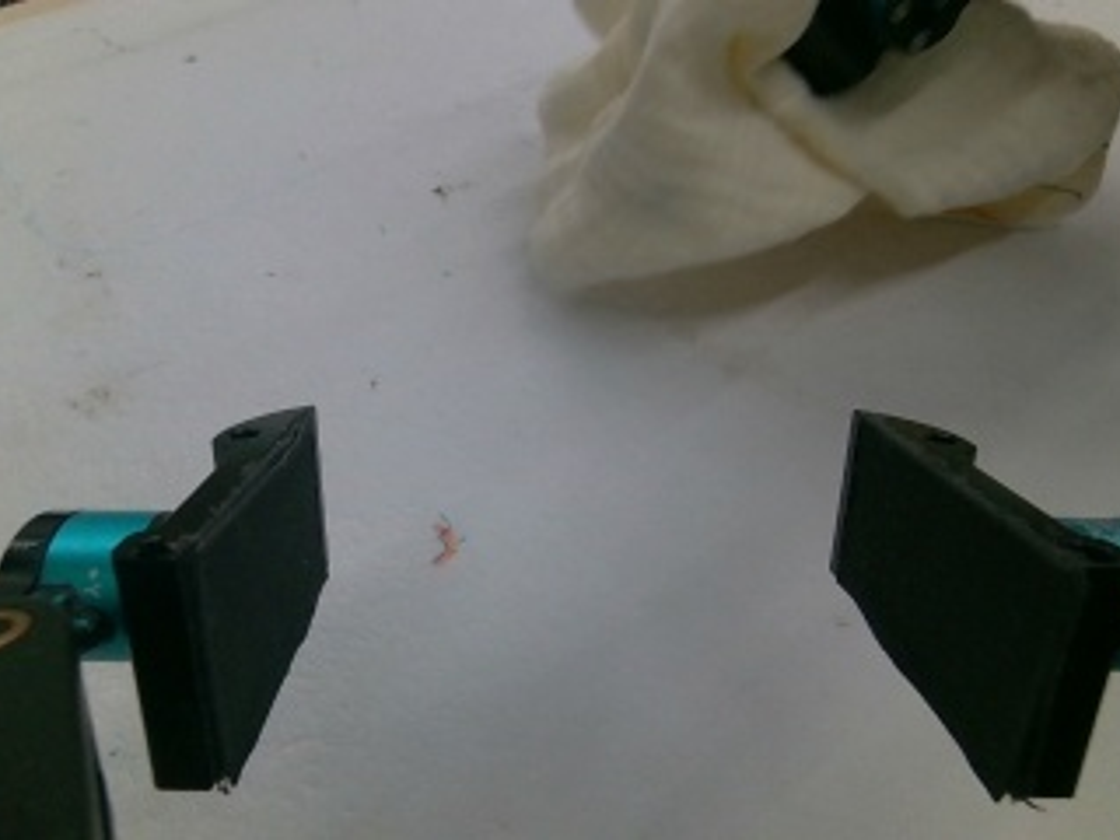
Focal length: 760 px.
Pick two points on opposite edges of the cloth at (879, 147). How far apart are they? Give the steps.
Physical size ~ 16.3 cm
Edge pixels: (547, 147), (1107, 147)
Apparent size = 1107 - 547 = 560 px
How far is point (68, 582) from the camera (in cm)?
7.6
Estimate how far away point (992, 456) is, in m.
0.188
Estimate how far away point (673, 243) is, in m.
0.213
